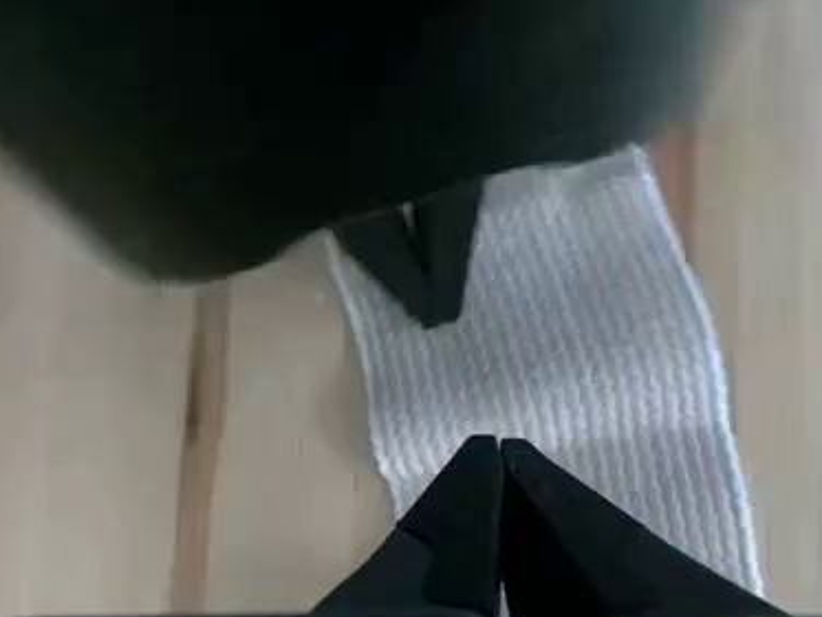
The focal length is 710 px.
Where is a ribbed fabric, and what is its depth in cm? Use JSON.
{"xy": [576, 364], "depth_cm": 15.6}
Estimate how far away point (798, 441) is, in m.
0.150
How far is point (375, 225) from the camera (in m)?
0.133
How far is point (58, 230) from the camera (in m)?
0.182
